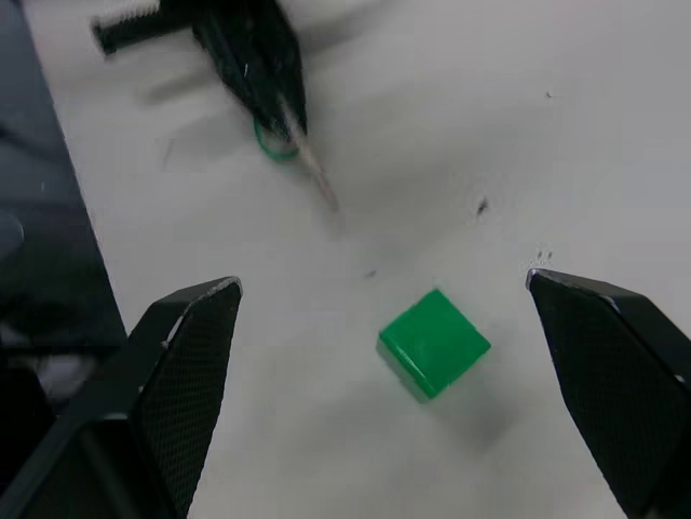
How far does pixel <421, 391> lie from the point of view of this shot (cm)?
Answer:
About 16.2 centimetres
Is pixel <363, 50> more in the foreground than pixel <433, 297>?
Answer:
No
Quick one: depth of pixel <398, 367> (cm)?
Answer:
About 16.8 centimetres
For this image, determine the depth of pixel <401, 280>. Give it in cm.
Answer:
About 18.3 centimetres
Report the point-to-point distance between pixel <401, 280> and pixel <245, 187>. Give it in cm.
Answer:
About 8.6 centimetres
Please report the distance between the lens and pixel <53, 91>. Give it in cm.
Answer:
About 23.0 centimetres
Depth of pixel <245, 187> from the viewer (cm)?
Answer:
About 20.3 centimetres
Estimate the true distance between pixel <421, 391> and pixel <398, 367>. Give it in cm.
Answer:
About 1.3 centimetres
